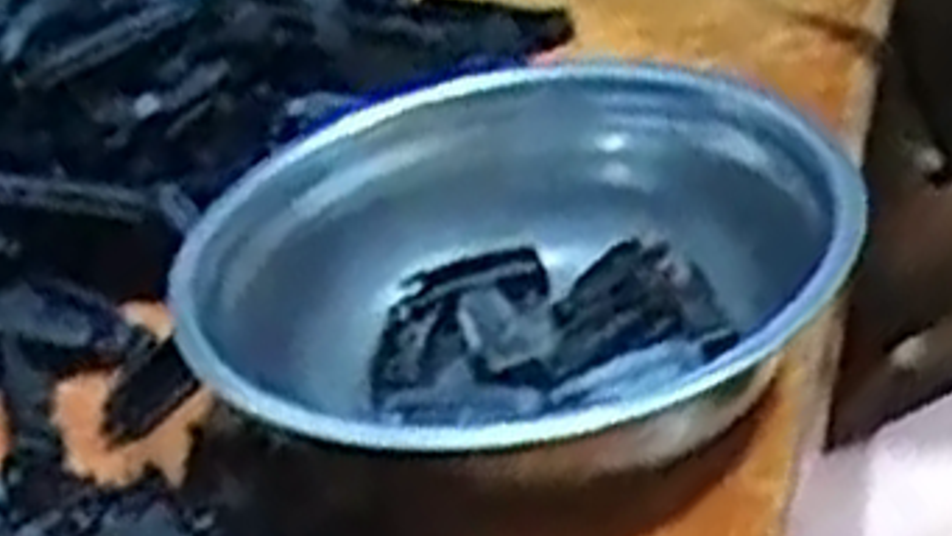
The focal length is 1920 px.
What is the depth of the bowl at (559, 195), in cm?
59.5
